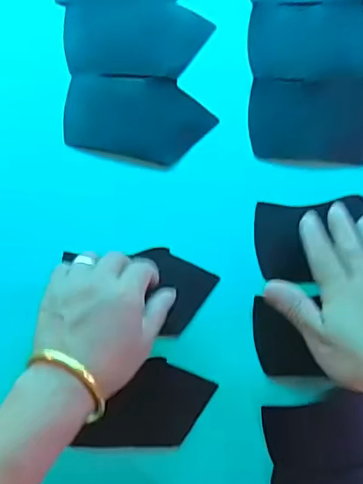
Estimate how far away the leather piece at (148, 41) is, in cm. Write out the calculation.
Edge pixels: (64, 29), (214, 29)
Physical span ≈ 13.9 cm
Apparent span = 214 − 64 = 150 px
Focal length ≈ 500 px
Distance from the camera = focal length × physical span / apparent span = 500 × 13.9 / 150 = 46.3 cm
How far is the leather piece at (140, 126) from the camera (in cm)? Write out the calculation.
Edge pixels: (66, 94), (214, 126)
Physical span ≈ 13.8 cm
Apparent span = √((214 − 66)² + (126 − 94)²) = 151 px
Distance from the camera = focal length × physical span / apparent span = 500 × 13.8 / 151 = 45.7 cm
